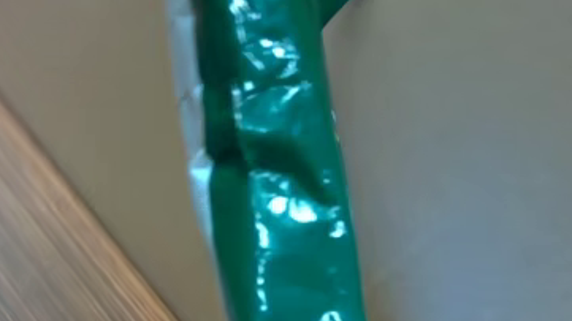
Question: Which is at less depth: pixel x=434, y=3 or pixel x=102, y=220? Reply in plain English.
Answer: Out of pixel x=434, y=3 and pixel x=102, y=220, closest to the camera is pixel x=434, y=3.

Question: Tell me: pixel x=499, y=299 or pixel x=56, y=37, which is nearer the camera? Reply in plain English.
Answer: Of pixel x=56, y=37 and pixel x=499, y=299, the one nearer the lens is pixel x=499, y=299.

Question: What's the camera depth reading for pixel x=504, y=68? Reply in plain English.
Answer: Looking through the camera, pixel x=504, y=68 is about 176 mm away.

